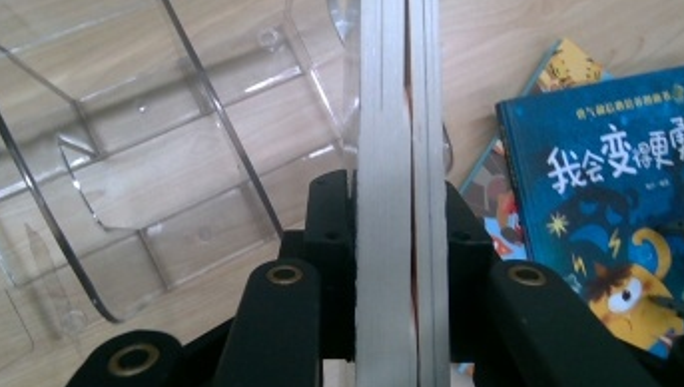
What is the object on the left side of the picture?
It is a clear plastic holder with several compartments.
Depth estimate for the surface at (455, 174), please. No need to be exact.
346 mm
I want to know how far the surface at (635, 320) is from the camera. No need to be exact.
340 mm
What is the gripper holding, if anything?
It is holding something book-like with pale page edges, seen edge-on between its black jaws.
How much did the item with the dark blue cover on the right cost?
Can't tell from the photo.
